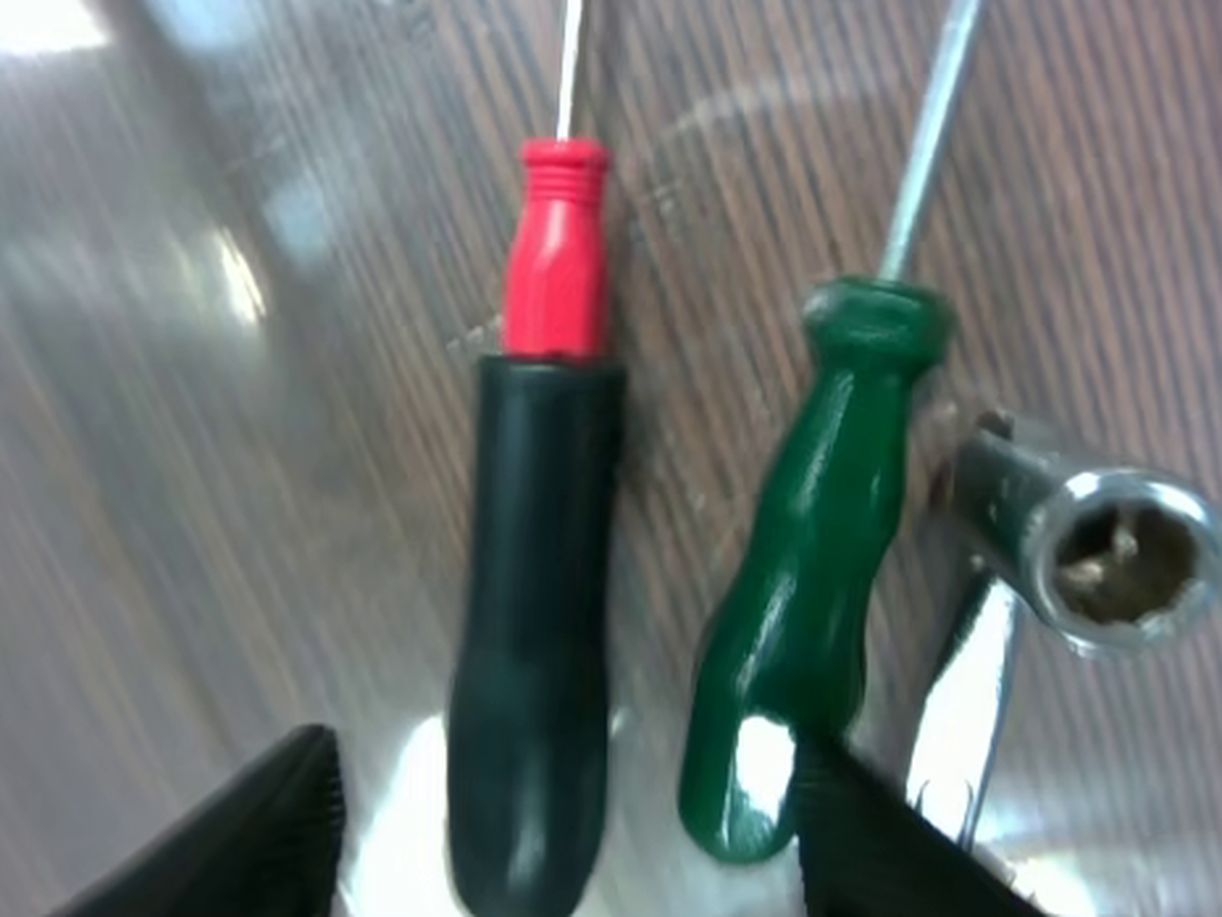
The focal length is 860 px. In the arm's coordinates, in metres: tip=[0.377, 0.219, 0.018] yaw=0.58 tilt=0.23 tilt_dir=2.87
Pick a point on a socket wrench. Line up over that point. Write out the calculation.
Socket wrench: at (1089, 545)
Going straight down, the gripper lands at: (565, 772)
Gap right in the image: about 0.046 m
Gap up in the image: about 0.032 m
Image right, in the arm's axes = (cos(yaw), sin(yaw)) = (cos(0.58), sin(0.58)) = (0.836, 0.548)
Image up, in the arm's axes = (-sin(yaw), cos(yaw)) = (-0.548, 0.836)
Move = gap right * image right + gap up * image up = 0.046 * (0.836, 0.548) + 0.032 * (-0.548, 0.836) = (0.021, 0.052) m
New position = tip + move = (0.377, 0.219) + (0.021, 0.052) = (0.398, 0.271) m
Length of the move = sqrt(0.021^2 + 0.052^2) = 0.056 m
Lined up before the move (within 0.02 m)? 0.056 >= 0.02, so no
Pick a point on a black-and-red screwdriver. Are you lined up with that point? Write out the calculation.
Black-and-red screwdriver: at (537, 621)
Going straight down, the gripper lands at: (565, 772)
Gap right in the image: about -0.003 m
Gap up in the image: about 0.017 m
Image right, in the arm's axes = (cos(yaw), sin(yaw)) = (cos(0.58), sin(0.58)) = (0.836, 0.548)
Image up, in the arm's axes = (-sin(yaw), cos(yaw)) = (-0.548, 0.836)
Move = gap right * image right + gap up * image up = -0.003 * (0.836, 0.548) + 0.017 * (-0.548, 0.836) = (-0.012, 0.013) m
New position = tip + move = (0.377, 0.219) + (-0.012, 0.013) = (0.365, 0.232) m
Length of the move = sqrt((-0.012)^2 + 0.013^2) = 0.018 m
Lined up (within 0.02 m)? 0.018 < 0.02, so yes
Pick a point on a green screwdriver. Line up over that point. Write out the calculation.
Green screwdriver: at (800, 650)
Going straight down, the gripper lands at: (565, 772)
Gap right in the image: about 0.025 m
Gap up in the image: about 0.014 m
Image right, in the arm's axes = (cos(yaw), sin(yaw)) = (cos(0.58), sin(0.58)) = (0.836, 0.548)
Image up, in the arm's axes = (-sin(yaw), cos(yaw)) = (-0.548, 0.836)
Move = gap right * image right + gap up * image up = 0.025 * (0.836, 0.548) + 0.014 * (-0.548, 0.836) = (0.013, 0.025) m
New position = tip + move = (0.377, 0.219) + (0.013, 0.025) = (0.390, 0.244) m
Length of the move = sqrt(0.013^2 + 0.025^2) = 0.028 m
Lined up before the move (within 0.02 m)? 0.028 >= 0.02, so no
